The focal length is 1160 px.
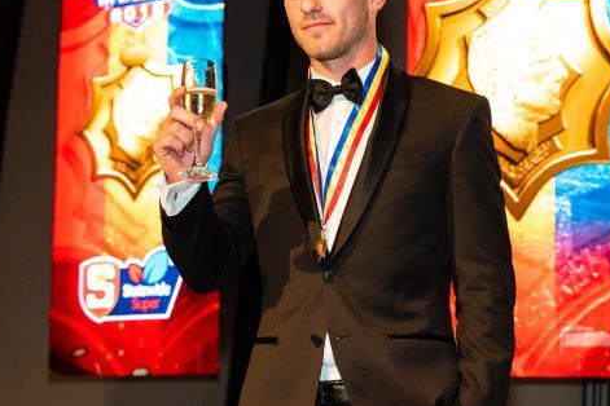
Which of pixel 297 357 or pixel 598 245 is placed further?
pixel 598 245

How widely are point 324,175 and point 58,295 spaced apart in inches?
93.1

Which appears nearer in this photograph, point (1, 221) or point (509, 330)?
point (509, 330)

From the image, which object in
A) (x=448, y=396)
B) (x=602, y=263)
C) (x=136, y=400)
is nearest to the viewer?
(x=448, y=396)

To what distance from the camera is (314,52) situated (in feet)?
8.47

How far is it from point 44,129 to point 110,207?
746 mm

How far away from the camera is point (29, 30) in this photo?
17.0 ft

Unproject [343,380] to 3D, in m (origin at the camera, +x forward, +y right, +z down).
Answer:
(2.34, 0.08, 0.36)

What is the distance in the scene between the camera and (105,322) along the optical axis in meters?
4.48

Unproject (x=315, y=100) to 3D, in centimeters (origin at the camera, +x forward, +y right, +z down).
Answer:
(262, 2, -23)

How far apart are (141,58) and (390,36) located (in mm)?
980

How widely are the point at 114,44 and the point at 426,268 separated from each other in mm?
2469

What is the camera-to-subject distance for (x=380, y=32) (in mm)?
4228

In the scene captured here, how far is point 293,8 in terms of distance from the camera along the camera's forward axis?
2.60m

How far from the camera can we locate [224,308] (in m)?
4.37

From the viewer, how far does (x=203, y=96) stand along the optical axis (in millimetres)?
2422

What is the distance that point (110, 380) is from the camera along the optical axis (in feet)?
15.4

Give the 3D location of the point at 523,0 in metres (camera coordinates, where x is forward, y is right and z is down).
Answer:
(3.69, 0.70, -0.65)

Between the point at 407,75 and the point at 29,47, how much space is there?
2.92 meters

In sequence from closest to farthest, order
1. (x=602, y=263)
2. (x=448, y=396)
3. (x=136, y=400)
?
(x=448, y=396) → (x=602, y=263) → (x=136, y=400)

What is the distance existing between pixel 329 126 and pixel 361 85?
0.12 m

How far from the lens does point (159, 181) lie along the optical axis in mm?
2553
